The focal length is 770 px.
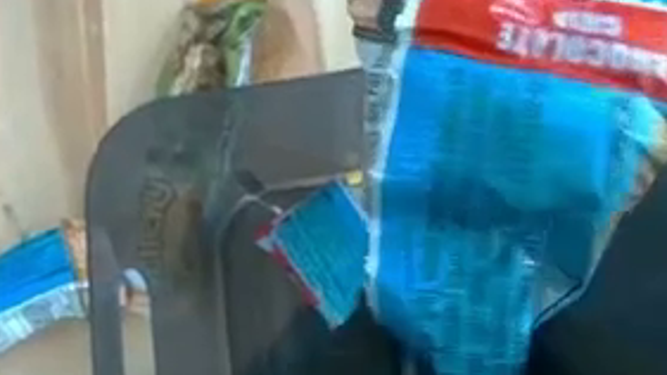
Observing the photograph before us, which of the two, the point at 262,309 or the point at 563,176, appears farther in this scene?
the point at 262,309

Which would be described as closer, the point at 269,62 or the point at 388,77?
the point at 388,77

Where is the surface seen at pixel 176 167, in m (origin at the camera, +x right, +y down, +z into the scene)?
(-0.046, -0.006, 0.236)

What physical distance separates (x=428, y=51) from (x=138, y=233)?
165mm

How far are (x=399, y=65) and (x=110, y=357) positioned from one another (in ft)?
0.49

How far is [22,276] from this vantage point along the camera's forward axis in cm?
27.5

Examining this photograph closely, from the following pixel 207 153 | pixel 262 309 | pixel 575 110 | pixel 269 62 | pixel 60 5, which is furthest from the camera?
pixel 60 5

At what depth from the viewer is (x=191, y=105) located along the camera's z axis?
211mm

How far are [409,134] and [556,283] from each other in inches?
0.91

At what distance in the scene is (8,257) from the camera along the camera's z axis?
280 millimetres

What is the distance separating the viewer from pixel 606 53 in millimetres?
81

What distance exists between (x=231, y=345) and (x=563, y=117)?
0.21 metres

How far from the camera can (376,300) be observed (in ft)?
0.28

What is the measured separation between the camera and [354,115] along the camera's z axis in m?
0.22

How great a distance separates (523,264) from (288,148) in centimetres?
15.6

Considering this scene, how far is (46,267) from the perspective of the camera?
0.28 metres

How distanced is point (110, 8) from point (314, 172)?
0.409 ft

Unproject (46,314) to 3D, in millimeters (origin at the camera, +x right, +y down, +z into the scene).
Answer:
(-98, 44, 274)

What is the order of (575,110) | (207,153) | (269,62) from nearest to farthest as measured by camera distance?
1. (575,110)
2. (207,153)
3. (269,62)

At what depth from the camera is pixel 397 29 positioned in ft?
0.27

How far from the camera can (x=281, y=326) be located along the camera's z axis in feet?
0.89

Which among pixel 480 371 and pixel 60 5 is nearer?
pixel 480 371

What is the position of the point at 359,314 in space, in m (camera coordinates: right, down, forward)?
(0.003, 0.015, 0.094)
